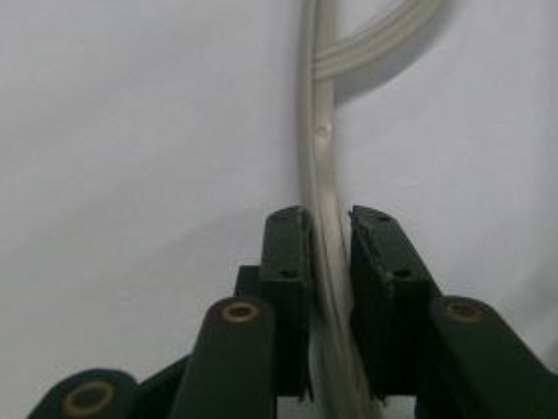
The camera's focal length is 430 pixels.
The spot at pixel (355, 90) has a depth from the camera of 11 centimeters.
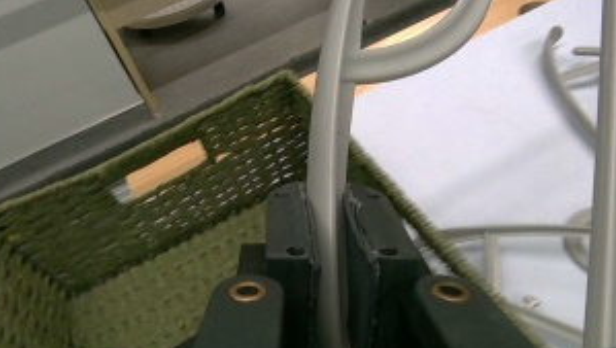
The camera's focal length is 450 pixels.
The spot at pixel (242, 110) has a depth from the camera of 35 centimeters.
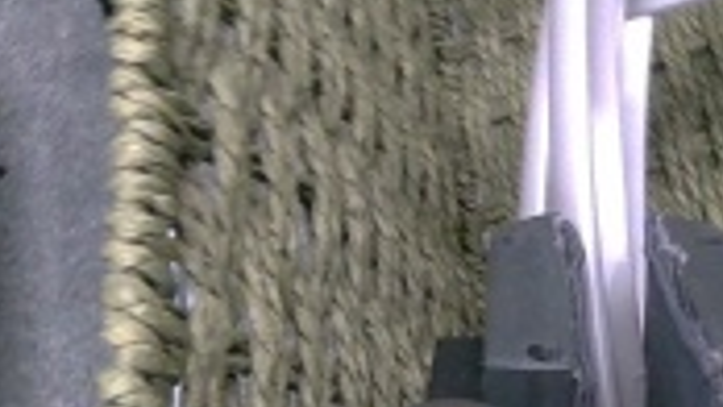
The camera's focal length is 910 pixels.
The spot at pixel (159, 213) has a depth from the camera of 11 centimeters.
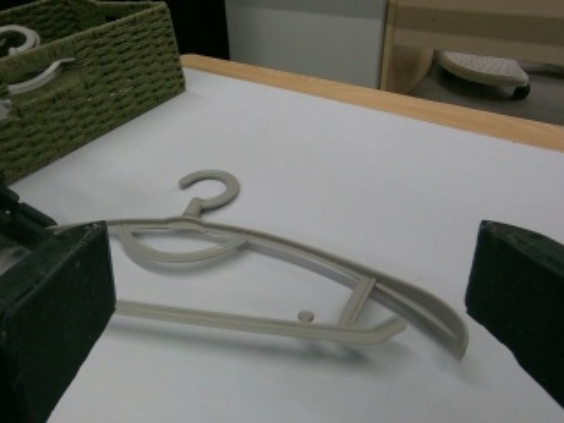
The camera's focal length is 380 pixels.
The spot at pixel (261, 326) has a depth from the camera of 26 centimeters.
